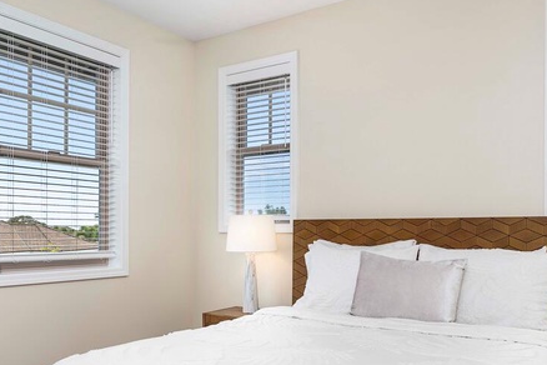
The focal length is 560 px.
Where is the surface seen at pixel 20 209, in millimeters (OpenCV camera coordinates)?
(-1525, 166, 3280)

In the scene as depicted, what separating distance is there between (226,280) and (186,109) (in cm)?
141

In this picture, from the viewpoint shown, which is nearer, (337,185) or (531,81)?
(531,81)

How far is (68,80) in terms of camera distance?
12.0 ft

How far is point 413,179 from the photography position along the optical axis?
11.6 ft

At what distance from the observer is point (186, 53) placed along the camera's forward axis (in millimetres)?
4594

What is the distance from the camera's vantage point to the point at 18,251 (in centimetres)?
324

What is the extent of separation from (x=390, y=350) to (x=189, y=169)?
279 cm

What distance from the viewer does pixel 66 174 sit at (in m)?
3.61

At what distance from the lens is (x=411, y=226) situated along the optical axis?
3406mm

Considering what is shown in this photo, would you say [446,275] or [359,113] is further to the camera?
[359,113]

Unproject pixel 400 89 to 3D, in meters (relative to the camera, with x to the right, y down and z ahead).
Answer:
(0.79, -0.57, 3.65)

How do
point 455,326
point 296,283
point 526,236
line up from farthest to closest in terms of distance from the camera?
point 296,283 > point 526,236 > point 455,326

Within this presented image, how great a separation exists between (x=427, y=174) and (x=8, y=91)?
255 cm

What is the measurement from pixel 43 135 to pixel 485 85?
2.67m

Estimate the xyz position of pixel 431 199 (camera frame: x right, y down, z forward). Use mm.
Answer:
(954, 116, 3460)

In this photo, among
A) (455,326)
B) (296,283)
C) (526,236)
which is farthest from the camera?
(296,283)

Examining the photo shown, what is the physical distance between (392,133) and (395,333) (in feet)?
5.09

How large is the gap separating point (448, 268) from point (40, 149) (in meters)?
2.49

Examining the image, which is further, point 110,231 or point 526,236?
point 110,231

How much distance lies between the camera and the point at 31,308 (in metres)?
3.22

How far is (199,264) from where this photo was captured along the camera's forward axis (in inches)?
175

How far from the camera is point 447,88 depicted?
3.48 meters
